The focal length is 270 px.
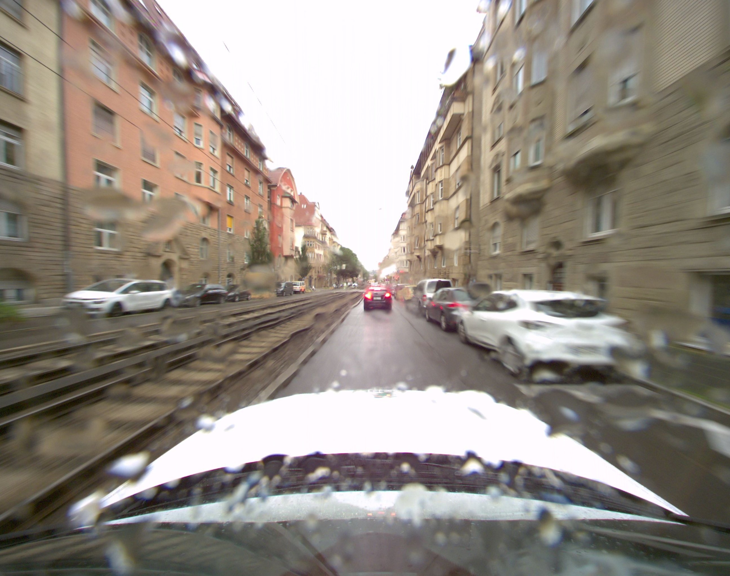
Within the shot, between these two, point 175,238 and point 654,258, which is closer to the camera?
point 654,258

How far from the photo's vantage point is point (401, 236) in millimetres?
70944

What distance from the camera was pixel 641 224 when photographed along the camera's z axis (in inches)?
278

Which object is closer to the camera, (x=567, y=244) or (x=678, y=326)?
(x=678, y=326)

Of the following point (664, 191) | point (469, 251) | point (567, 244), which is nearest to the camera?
point (664, 191)

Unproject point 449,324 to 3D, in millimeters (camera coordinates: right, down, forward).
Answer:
(2539, 1193, 8765)

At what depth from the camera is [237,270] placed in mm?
32179

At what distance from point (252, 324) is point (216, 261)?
2132 cm

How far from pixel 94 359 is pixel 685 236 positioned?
1335cm

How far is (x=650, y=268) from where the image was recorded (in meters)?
6.85

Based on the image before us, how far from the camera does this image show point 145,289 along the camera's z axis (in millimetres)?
13538

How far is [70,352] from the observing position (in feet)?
19.9

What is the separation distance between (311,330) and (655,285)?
9.55 metres

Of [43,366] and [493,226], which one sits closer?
[43,366]

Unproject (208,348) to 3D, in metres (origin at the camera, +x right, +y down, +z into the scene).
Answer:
(-4.08, 1.54, 6.89)

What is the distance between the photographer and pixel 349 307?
18.5 meters

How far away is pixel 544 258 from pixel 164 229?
2497cm

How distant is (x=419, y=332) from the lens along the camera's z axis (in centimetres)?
903

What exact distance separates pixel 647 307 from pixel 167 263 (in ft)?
90.7

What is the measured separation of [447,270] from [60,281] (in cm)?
2621

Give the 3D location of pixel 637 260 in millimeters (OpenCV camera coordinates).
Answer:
(7037, -686, 7179)

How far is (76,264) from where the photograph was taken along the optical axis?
48.4 ft

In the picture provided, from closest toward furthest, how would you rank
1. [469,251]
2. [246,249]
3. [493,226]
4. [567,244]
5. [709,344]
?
[709,344] → [567,244] → [493,226] → [469,251] → [246,249]
